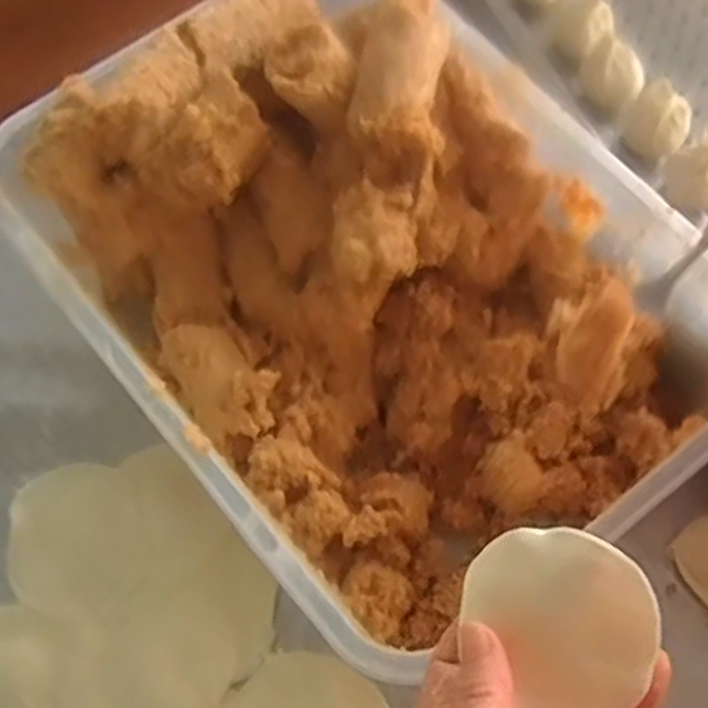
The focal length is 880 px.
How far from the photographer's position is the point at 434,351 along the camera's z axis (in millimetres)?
521

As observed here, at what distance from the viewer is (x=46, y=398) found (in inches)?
22.87

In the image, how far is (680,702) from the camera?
1.516 feet

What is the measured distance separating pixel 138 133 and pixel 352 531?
236mm

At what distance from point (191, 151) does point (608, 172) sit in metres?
0.221

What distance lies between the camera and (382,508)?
1.589 feet

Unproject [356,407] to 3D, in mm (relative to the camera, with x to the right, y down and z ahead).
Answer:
(2, 33, 527)

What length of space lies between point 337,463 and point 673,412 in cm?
20.7

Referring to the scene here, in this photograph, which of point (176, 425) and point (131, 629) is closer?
point (176, 425)

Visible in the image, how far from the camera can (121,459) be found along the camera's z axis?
0.556 meters

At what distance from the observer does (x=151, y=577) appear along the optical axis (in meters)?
0.518

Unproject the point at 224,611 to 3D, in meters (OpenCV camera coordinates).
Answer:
(-0.075, 0.150, 0.506)

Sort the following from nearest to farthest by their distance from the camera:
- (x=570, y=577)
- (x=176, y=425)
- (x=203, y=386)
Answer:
(x=570, y=577)
(x=176, y=425)
(x=203, y=386)

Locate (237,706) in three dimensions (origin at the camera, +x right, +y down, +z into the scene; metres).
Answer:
(-0.066, 0.198, 0.481)

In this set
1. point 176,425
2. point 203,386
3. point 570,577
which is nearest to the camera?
point 570,577

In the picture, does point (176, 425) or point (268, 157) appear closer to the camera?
point (176, 425)

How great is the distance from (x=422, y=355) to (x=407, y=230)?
75mm

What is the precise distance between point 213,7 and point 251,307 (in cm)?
16.2

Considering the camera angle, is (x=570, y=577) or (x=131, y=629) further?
(x=131, y=629)

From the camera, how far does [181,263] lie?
530mm

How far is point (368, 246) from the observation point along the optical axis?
474 mm

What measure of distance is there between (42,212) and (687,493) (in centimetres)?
41.8

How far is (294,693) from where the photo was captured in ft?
1.573
